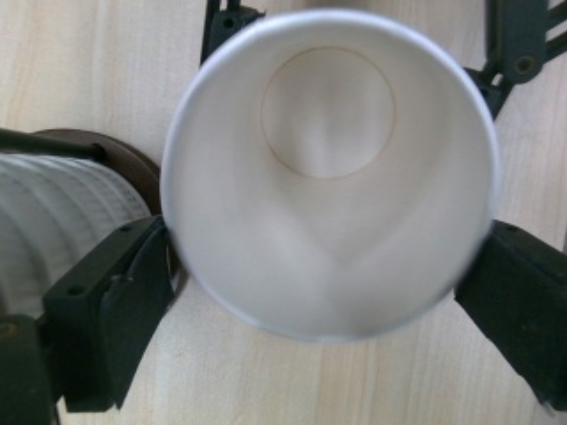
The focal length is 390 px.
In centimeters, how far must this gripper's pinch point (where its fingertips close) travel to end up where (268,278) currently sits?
2.5

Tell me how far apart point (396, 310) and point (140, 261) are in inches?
2.15

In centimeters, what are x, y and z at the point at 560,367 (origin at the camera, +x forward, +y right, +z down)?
(5.8, 4.1, 2.3)

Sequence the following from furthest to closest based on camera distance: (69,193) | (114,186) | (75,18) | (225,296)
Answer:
(75,18), (114,186), (69,193), (225,296)

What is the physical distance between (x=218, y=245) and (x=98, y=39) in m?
0.143

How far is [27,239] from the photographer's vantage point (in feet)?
0.306

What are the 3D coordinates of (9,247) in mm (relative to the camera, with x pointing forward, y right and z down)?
(87, -64, 8)

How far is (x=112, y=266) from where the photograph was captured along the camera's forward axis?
0.067 m

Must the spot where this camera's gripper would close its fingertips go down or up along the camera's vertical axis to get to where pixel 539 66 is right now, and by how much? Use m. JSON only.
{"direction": "up", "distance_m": 0.045}

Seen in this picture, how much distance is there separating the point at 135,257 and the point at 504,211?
174mm

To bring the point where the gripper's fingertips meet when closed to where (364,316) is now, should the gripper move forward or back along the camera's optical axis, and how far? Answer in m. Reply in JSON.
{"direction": "back", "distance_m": 0.027}

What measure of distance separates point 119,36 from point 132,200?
8.0 cm

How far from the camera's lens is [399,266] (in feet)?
0.303

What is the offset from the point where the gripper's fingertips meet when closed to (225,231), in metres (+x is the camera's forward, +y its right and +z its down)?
(-0.021, -0.021, -0.003)

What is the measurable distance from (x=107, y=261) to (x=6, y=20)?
0.175m

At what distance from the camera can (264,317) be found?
0.280ft

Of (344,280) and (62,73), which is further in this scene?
(62,73)

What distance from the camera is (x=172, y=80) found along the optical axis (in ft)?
0.584

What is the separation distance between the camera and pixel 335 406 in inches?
7.49

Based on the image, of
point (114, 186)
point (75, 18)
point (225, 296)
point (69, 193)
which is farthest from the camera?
point (75, 18)

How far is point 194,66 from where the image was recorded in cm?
17.8

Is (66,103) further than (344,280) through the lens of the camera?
Yes

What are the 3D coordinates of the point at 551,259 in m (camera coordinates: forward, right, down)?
(0.065, 0.045, 0.008)

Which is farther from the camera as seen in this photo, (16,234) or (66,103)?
(66,103)

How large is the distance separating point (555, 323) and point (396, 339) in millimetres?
137

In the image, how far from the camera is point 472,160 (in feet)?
0.256

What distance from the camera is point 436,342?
0.617 ft
